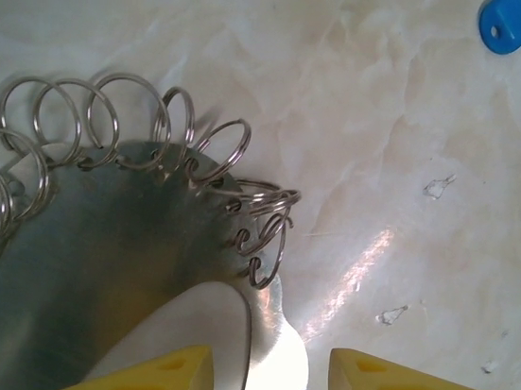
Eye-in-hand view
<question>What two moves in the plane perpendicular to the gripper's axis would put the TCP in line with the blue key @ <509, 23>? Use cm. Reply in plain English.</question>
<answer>To line the gripper up with the blue key @ <509, 23> in its own frame, it should move 9.6 cm right and 8.2 cm up.</answer>
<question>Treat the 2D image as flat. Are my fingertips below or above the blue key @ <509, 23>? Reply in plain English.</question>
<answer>The fingertips appear below the blue key @ <509, 23> in the 2D image.</answer>
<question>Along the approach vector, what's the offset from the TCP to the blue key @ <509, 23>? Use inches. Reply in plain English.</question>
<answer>For the fingertips to be even with the blue key @ <509, 23>, the arm must advance 4.0 in.</answer>
